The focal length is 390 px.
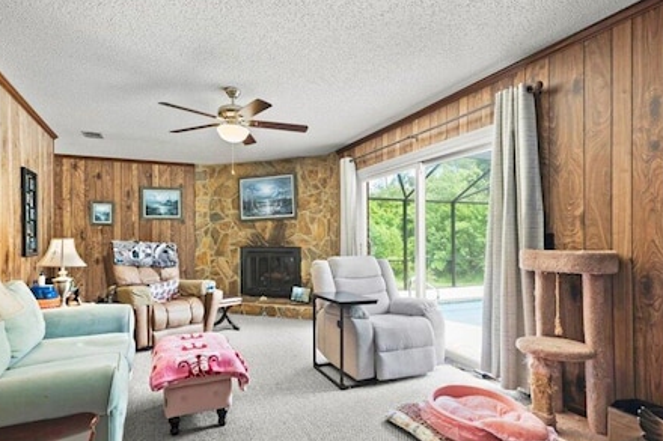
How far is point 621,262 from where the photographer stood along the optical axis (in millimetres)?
2356

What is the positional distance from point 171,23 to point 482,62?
2.15 meters

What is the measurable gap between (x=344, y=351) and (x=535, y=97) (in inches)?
93.1

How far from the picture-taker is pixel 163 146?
5.14 m

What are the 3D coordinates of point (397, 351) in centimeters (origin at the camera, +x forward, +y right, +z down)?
(312, 51, 104)

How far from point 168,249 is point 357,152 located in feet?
9.44

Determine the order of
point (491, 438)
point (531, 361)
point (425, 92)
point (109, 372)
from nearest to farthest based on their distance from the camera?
1. point (109, 372)
2. point (491, 438)
3. point (531, 361)
4. point (425, 92)

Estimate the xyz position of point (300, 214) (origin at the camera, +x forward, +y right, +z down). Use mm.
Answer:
(5955, -483, -81)

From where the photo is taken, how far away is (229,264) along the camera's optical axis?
20.3 feet

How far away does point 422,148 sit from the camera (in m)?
4.02

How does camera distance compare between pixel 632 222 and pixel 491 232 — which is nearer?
pixel 632 222

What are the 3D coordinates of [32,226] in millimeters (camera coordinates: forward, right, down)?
(3785, -2976, 64)

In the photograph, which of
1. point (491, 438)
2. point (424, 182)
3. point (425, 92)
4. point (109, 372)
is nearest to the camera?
point (109, 372)

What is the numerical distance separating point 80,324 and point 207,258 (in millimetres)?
3534

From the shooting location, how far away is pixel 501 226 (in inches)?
117

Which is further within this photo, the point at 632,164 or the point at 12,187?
the point at 12,187

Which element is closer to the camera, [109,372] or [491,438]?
[109,372]

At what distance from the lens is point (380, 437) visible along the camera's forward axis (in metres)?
2.25

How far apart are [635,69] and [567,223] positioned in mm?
947

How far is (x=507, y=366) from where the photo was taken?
9.15 feet

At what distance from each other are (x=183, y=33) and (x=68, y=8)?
0.59 m

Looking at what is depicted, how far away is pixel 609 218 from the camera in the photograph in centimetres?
243

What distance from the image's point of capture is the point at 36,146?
4037mm
